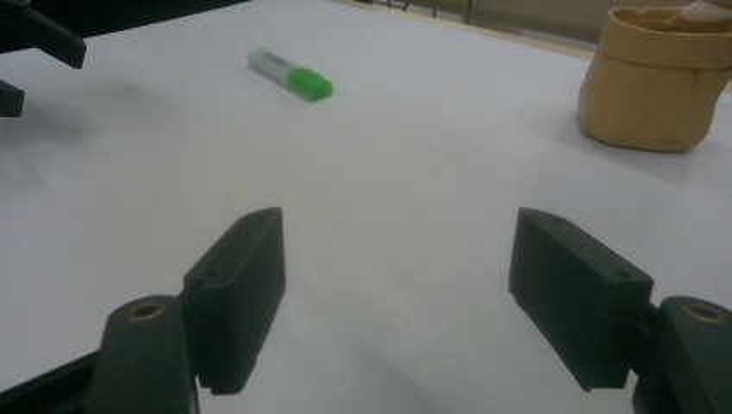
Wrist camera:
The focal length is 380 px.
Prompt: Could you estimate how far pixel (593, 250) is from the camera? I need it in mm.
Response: Depth: 77mm.

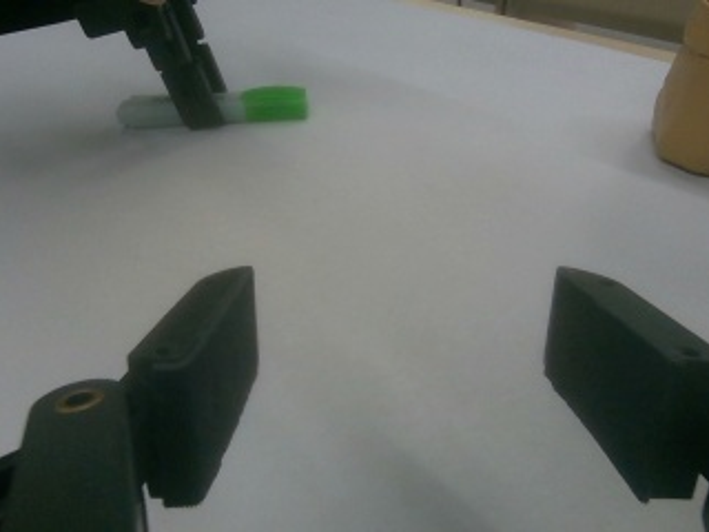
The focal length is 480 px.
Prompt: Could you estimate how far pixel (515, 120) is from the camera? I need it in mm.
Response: Depth: 310mm.

